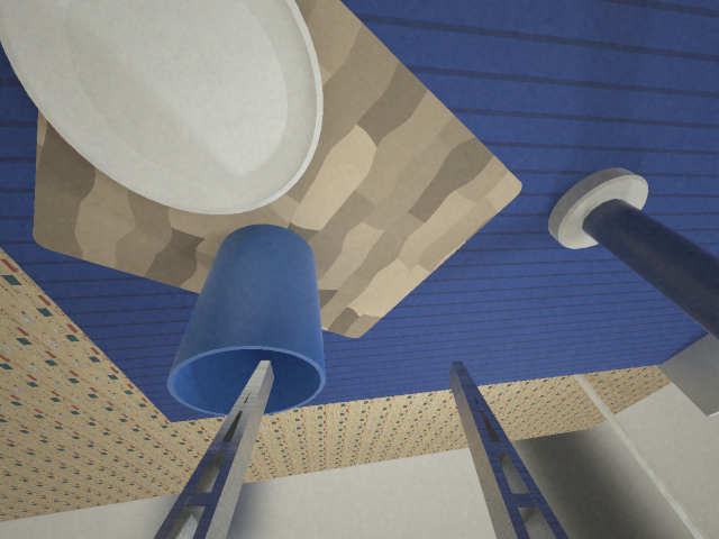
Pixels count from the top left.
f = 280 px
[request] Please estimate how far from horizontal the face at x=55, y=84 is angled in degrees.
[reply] 24
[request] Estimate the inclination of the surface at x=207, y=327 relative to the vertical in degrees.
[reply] 1
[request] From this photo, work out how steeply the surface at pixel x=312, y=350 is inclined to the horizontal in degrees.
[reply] 90
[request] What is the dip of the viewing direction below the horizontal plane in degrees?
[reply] 47
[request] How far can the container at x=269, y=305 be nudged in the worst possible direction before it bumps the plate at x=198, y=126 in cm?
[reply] 2
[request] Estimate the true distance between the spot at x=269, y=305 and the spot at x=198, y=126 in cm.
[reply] 14
